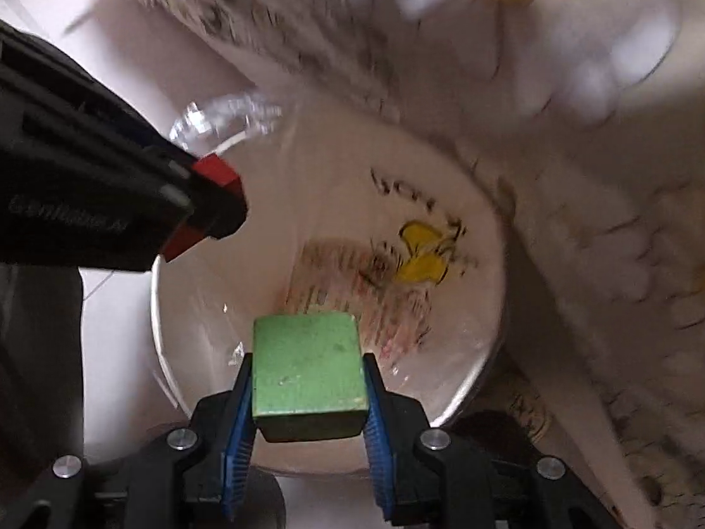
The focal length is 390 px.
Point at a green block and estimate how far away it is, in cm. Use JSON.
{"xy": [309, 394], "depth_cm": 9.3}
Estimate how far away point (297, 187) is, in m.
0.329
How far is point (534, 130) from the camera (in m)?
0.088
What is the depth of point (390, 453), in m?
0.073
